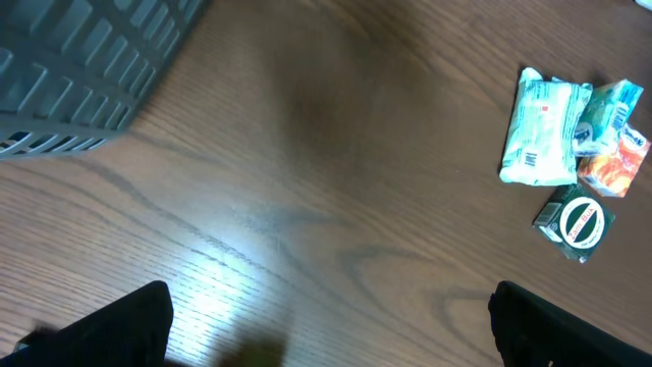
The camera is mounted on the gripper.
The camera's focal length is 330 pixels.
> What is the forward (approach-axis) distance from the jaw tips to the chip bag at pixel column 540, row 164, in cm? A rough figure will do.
25 centimeters
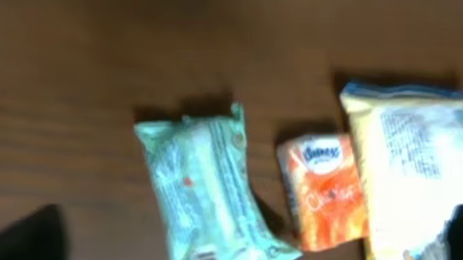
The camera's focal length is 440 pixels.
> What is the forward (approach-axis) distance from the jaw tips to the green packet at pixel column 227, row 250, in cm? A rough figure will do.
12 centimeters
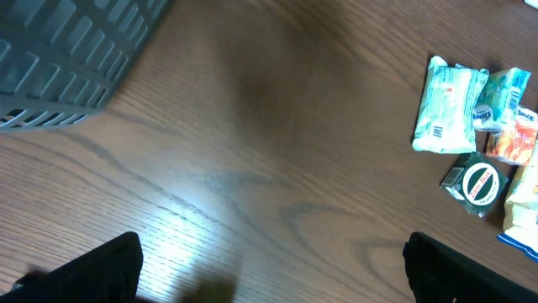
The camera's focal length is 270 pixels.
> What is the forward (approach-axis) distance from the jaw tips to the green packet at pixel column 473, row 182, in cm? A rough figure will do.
23 centimeters
